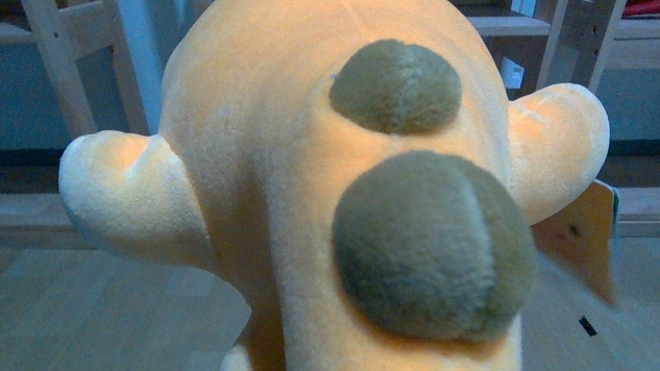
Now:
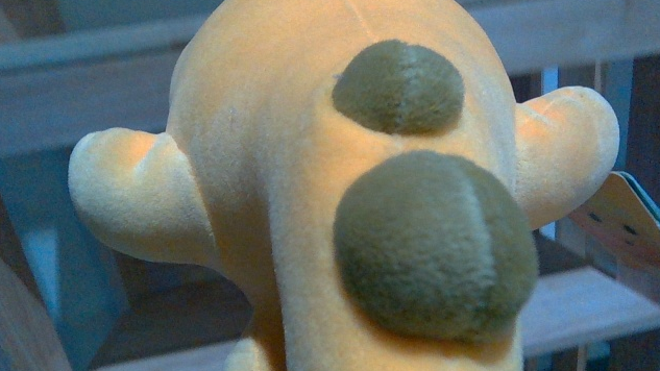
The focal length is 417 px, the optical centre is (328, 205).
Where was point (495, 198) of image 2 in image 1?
on the gripper
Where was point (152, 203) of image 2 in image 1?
moved
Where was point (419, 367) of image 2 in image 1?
moved
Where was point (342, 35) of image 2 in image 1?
moved
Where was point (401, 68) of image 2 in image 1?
moved
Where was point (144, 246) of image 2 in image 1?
moved
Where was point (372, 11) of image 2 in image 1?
moved
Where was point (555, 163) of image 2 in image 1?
moved
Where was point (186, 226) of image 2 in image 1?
moved
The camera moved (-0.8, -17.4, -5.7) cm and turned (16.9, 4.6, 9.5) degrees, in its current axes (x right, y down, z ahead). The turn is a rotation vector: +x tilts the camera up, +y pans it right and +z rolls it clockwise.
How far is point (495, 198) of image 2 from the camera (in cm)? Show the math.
Same point in image 1: it moves with the camera, so can't triangulate
Depth: about 4.9 cm
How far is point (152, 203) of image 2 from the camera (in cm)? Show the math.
Same point in image 1: it moved, so can't triangulate
Depth: about 11.4 cm
